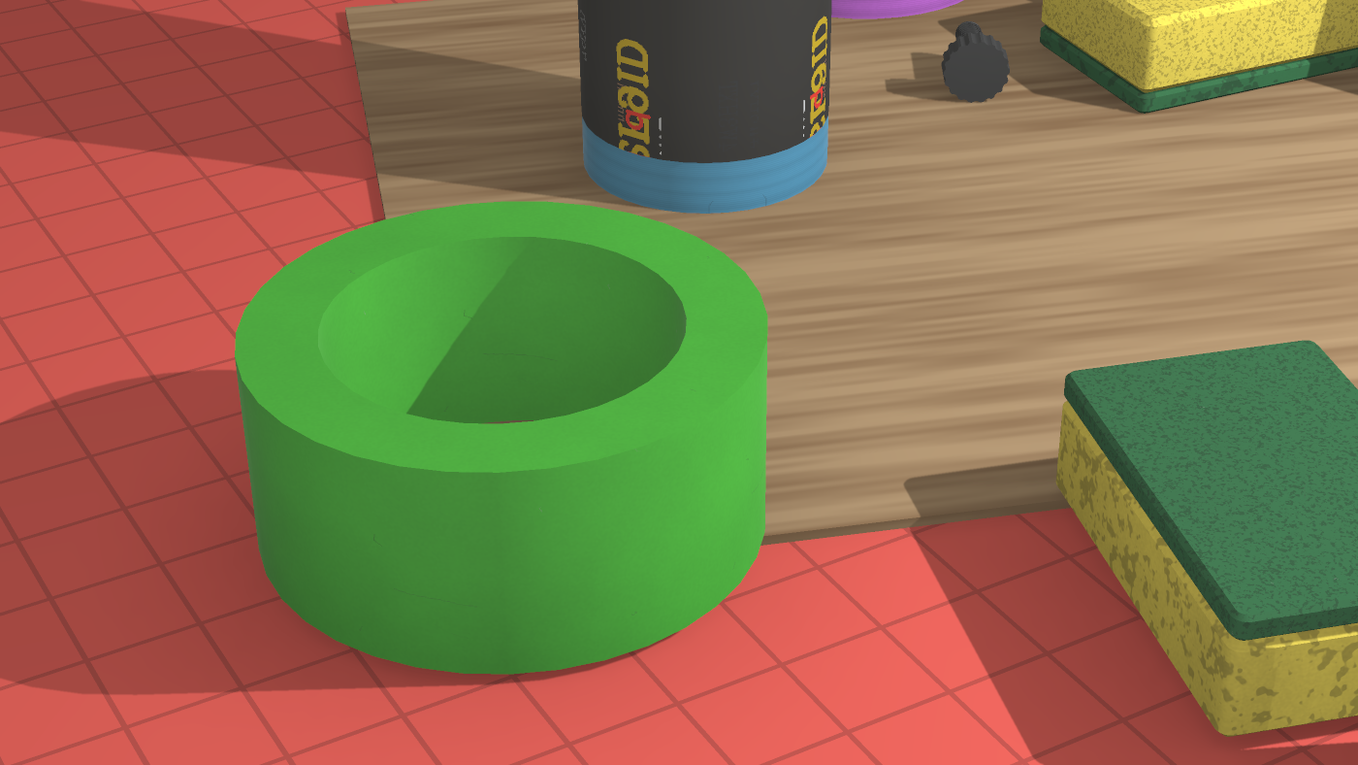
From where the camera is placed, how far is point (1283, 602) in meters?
0.440

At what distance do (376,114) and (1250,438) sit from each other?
30.2 centimetres

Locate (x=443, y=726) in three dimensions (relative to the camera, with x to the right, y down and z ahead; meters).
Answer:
(-0.046, 0.067, 0.462)

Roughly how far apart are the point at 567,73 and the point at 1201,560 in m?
0.319

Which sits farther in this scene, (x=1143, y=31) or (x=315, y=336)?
(x=1143, y=31)

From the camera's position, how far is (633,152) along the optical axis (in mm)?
633

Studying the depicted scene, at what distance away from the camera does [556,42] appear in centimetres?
73.2

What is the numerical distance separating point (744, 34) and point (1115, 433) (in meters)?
0.173

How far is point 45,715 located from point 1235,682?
0.229m

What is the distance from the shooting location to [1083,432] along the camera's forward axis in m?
0.503

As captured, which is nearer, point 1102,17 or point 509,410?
point 509,410

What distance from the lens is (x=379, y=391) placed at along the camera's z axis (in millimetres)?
528

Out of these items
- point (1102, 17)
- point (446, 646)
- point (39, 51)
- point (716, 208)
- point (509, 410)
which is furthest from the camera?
point (39, 51)

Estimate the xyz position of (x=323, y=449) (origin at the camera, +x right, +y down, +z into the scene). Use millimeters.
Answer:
(-68, 13, 455)

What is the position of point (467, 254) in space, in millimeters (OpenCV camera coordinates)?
(-47, -28, 525)

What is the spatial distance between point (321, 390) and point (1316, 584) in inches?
7.66

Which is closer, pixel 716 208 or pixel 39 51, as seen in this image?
pixel 716 208

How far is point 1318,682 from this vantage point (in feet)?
1.471

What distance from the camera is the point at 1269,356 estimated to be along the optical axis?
1.685 ft

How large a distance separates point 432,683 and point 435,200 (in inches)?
8.00

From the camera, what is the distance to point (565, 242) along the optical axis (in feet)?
1.717

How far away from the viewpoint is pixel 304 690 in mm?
471

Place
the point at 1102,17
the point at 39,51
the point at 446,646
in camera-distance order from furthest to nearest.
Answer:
the point at 39,51 → the point at 1102,17 → the point at 446,646
